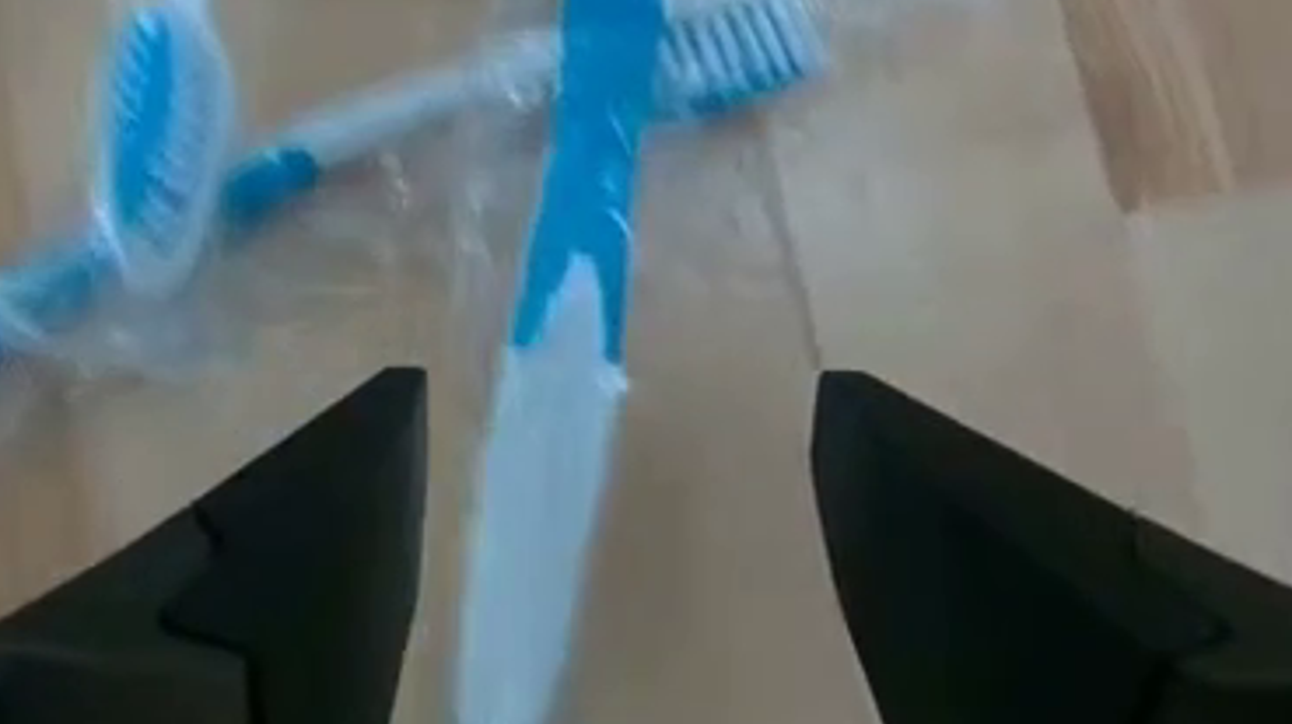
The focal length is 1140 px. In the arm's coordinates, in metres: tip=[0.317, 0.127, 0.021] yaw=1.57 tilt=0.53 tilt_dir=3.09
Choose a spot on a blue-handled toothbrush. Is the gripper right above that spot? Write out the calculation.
Blue-handled toothbrush: pixel (568, 253)
Where the gripper would land: (602, 412)
Gap right in the image ≈ -0.005 m
Gap up in the image ≈ 0.017 m
Image right, in the arm's axes = (cos(yaw), sin(yaw)) = (cos(1.57), sin(1.57)) = (0.001, 1.000)
Image up, in the arm's axes = (-sin(yaw), cos(yaw)) = (-1.000, 0.001)
Move = gap right × image right + gap up × image up = -0.005 × (0.001, 1.000) + 0.017 × (-1.000, 0.001) = (-0.017, -0.005) m
Target = tip + move = (0.317, 0.127) + (-0.017, -0.005) = (0.300, 0.122) m
Distance to move = √((-0.017)² + (-0.005)²) = 0.018 m
Lined up (within 0.02 m)? 0.018 < 0.02, so yes
